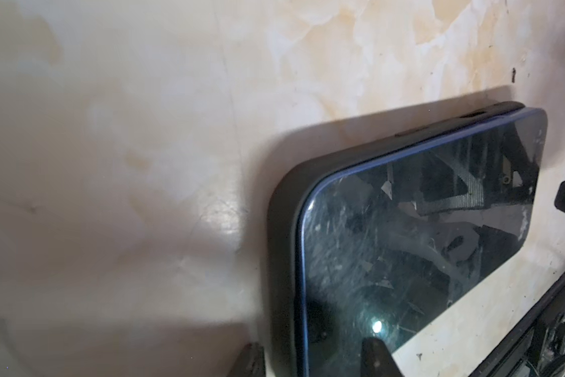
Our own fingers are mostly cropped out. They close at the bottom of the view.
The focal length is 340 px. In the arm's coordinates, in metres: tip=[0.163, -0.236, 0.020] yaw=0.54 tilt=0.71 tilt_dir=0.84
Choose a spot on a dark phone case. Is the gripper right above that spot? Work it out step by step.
Dark phone case: at (290, 195)
Where the gripper would land: (307, 367)
Offset right in the picture ≈ -0.001 m
Offset up in the picture ≈ 0.046 m
Picture right, in the arm's axes = (cos(yaw), sin(yaw)) = (cos(0.54), sin(0.54)) = (0.858, 0.514)
Picture up, in the arm's axes = (-sin(yaw), cos(yaw)) = (-0.514, 0.858)
Move = offset right × picture right + offset up × picture up = -0.001 × (0.858, 0.514) + 0.046 × (-0.514, 0.858) = (-0.025, 0.039) m
Target = tip + move = (0.163, -0.236) + (-0.025, 0.039) = (0.138, -0.197) m
Length of the move = √((-0.025)² + 0.039²) = 0.046 m
Lined up (within 0.02 m)? 0.046 ≥ 0.02, so no
